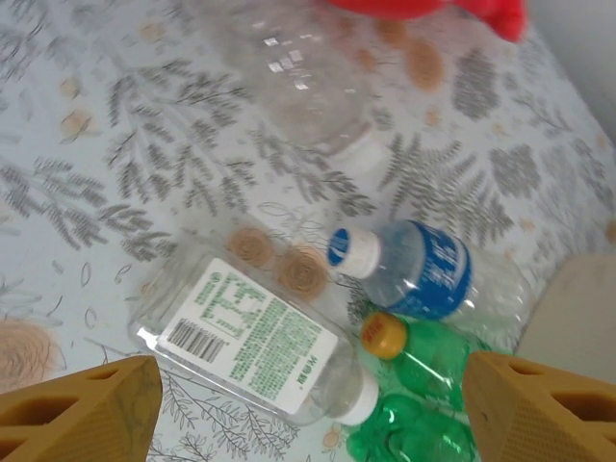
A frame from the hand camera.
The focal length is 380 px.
A string stretched from the spot at pixel (x=296, y=234) to the spot at pixel (x=552, y=314) would measure 27 cm.
The spot at pixel (x=463, y=267) sits 25 cm from the camera.
The distance from the camera to the blue-label bottle at (x=423, y=279) is 23 cm.
The distance from the camera to the green bottle at (x=414, y=405) comes out to 26 cm.
